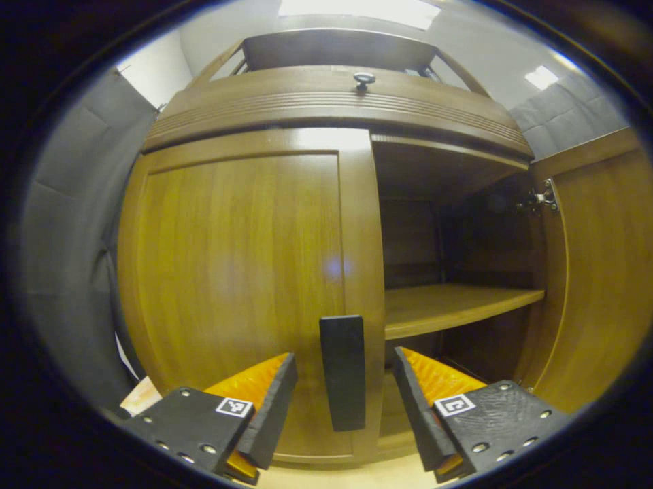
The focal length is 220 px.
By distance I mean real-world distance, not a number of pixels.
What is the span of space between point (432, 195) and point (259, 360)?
0.521m

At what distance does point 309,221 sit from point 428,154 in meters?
0.193

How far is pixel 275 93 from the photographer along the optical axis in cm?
20.5

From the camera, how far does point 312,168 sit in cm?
19.6

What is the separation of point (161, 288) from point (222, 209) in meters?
0.114

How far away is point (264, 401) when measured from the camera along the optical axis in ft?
0.254

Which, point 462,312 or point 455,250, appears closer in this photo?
point 462,312

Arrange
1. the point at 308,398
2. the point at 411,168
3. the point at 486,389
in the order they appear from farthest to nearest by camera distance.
the point at 411,168
the point at 308,398
the point at 486,389

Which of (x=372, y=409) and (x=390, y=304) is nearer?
(x=372, y=409)

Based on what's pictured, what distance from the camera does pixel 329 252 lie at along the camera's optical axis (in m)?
0.187

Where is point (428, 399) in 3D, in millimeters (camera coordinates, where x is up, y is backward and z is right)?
(-78, -64, 43)

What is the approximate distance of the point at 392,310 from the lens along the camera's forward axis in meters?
0.290

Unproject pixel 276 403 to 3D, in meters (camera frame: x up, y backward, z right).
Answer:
(-0.093, -0.082, -0.028)

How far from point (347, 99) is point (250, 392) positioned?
1.044 ft

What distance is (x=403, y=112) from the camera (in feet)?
0.679

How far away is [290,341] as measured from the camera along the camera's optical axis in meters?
0.177

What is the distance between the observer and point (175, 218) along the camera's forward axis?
0.591ft
